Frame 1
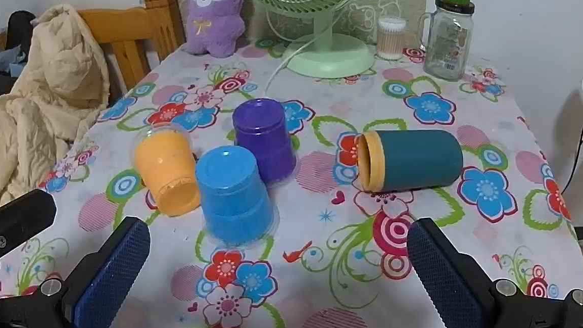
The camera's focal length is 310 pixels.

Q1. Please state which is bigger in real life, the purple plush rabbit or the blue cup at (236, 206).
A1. the purple plush rabbit

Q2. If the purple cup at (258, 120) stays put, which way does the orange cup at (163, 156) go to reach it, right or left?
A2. right

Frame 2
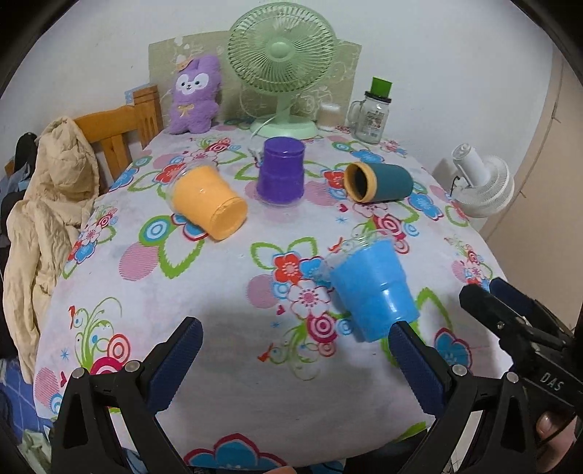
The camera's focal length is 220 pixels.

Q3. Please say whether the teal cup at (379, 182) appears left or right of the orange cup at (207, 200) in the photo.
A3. right

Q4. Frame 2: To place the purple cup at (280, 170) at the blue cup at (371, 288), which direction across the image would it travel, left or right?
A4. right

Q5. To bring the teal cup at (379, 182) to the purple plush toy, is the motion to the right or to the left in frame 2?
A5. left

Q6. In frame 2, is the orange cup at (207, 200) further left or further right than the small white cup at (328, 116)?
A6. left

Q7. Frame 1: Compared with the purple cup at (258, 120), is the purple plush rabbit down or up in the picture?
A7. up

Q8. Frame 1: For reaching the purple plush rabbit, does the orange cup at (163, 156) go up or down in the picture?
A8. up

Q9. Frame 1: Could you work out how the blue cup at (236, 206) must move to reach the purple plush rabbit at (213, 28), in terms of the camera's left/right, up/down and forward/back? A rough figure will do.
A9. left: 9 cm, up: 27 cm and forward: 35 cm

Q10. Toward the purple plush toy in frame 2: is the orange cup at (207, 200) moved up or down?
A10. up

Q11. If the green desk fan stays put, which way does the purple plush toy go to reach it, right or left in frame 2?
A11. right

